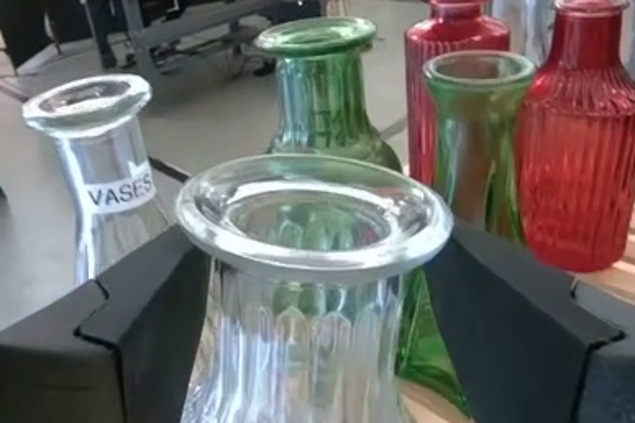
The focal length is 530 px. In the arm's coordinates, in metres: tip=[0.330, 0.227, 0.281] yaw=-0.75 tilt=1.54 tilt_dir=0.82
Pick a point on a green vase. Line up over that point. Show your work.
Green vase: pixel (478, 81)
Spot straight below the gripper: (325, 238)
Offset right in the picture: about 0.058 m
Offset up in the picture: about 0.076 m
Picture right, in the arm's axes = (cos(yaw), sin(yaw)) = (cos(-0.75), sin(-0.75)) = (0.732, -0.682)
Picture up, in the arm's axes = (-sin(yaw), cos(yaw)) = (0.682, 0.732)
Move = offset right * picture right + offset up * picture up = 0.058 * (0.732, -0.682) + 0.076 * (0.682, 0.732) = (0.094, 0.016) m
Target = tip + move = (0.330, 0.227) + (0.094, 0.016) = (0.424, 0.243) m
Distance to move = sqrt(0.094^2 + 0.016^2) = 0.095 m
Lined up already (within 0.02 m)? 0.095 >= 0.02, so no
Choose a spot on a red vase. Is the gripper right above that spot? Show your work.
Red vase: pixel (584, 122)
Spot straight below the gripper: (325, 238)
Offset right in the picture: about 0.123 m
Offset up in the picture: about 0.125 m
Picture right, in the arm's axes = (cos(yaw), sin(yaw)) = (cos(-0.75), sin(-0.75)) = (0.732, -0.682)
Picture up, in the arm's axes = (-sin(yaw), cos(yaw)) = (0.682, 0.732)
Move = offset right * picture right + offset up * picture up = 0.123 * (0.732, -0.682) + 0.125 * (0.682, 0.732) = (0.175, 0.008) m
Target = tip + move = (0.330, 0.227) + (0.175, 0.008) = (0.505, 0.235) m
Distance to move = sqrt(0.175^2 + 0.008^2) = 0.175 m
Lined up (within 0.02 m)? 0.175 >= 0.02, so no
